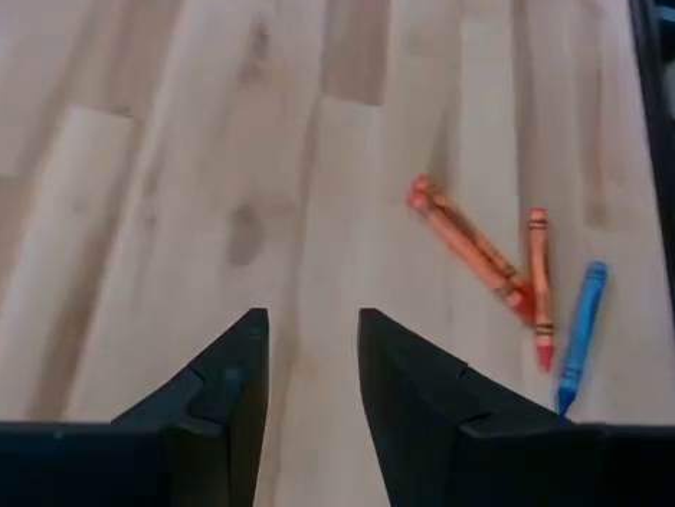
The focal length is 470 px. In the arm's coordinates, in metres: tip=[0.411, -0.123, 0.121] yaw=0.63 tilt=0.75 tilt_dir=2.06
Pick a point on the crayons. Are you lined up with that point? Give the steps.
Crayons: at (488, 255)
Going straight down, the gripper lands at: (262, 390)
Error right in the picture ≈ 0.123 m
Error up in the picture ≈ 0.072 m
Picture right, in the arm's axes = (cos(yaw), sin(yaw)) = (cos(0.63), sin(0.63)) = (0.808, 0.589)
Picture up, in the arm's axes = (-sin(yaw), cos(yaw)) = (-0.589, 0.808)
Move = error right · picture right + error up · picture up = 0.123 · (0.808, 0.589) + 0.072 · (-0.589, 0.808) = (0.057, 0.131) m
Goal = tip + move = (0.411, -0.123) + (0.057, 0.131) = (0.468, 0.008) m
Length of the move = √(0.057² + 0.131²) = 0.143 m
Lined up (within 0.02 m)? 0.143 ≥ 0.02, so no
